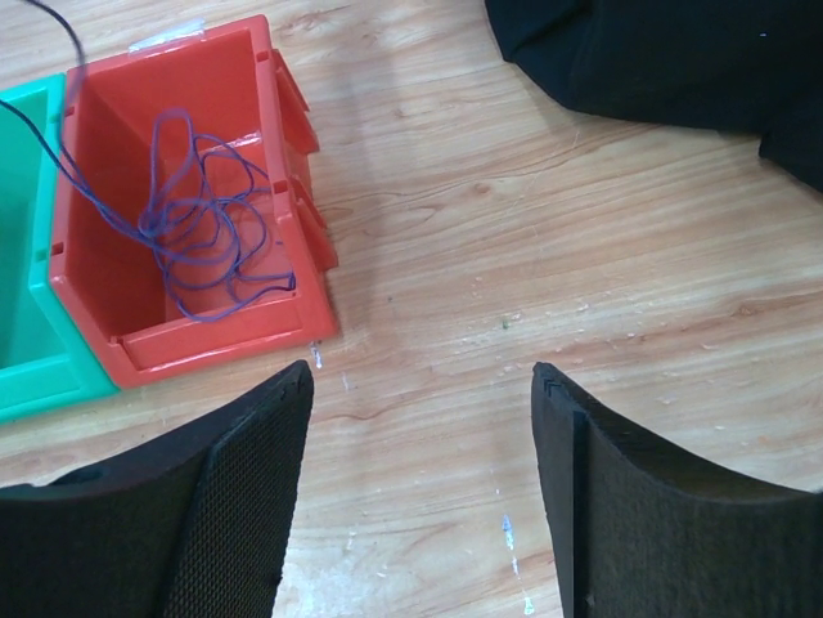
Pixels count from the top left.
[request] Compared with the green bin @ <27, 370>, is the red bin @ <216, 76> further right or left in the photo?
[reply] Right
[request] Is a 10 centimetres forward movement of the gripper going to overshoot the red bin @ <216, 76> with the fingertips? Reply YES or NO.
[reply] NO
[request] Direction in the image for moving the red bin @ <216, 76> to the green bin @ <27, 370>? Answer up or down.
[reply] Down
